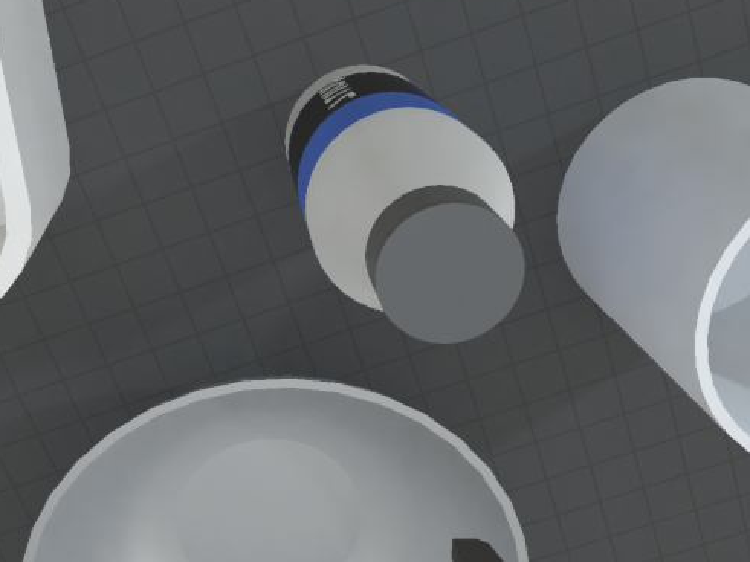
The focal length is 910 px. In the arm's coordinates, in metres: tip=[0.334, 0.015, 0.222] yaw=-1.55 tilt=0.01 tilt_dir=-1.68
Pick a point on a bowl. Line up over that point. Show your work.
Bowl: pixel (272, 497)
Spot straight below the gripper: (196, 233)
Gap right in the picture ~ 0.025 m
Gap up in the picture ~ -0.101 m
Picture right, in the arm's axes = (cos(yaw), sin(yaw)) = (cos(-1.55), sin(-1.55)) = (0.021, -1.000)
Picture up, in the arm's axes = (-sin(yaw), cos(yaw)) = (1.000, 0.021)
Move = gap right * picture right + gap up * picture up = 0.025 * (0.021, -1.000) + (-0.101) * (1.000, 0.021) = (-0.100, -0.027) m
New position = tip + move = (0.334, 0.015) + (-0.100, -0.027) = (0.234, -0.012) m
Length of the move = sqrt((-0.100)**2 + (-0.027)**2) = 0.104 m
Lined up to begin with (within 0.02 m)? 0.104 >= 0.02, so no
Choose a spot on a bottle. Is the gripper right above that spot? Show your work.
Bottle: pixel (405, 205)
Spot straight below the gripper: (196, 233)
Gap right in the picture ~ 0.047 m
Gap up in the picture ~ 0.043 m
Picture right, in the arm's axes = (cos(yaw), sin(yaw)) = (cos(-1.55), sin(-1.55)) = (0.021, -1.000)
Picture up, in the arm's axes = (-sin(yaw), cos(yaw)) = (1.000, 0.021)
Move = gap right * picture right + gap up * picture up = 0.047 * (0.021, -1.000) + 0.043 * (1.000, 0.021) = (0.044, -0.046) m
New position = tip + move = (0.334, 0.015) + (0.044, -0.046) = (0.378, -0.031) m
Length of the move = sqrt(0.044**2 + (-0.046)**2) = 0.064 m
Lined up (within 0.02 m)? 0.064 >= 0.02, so no
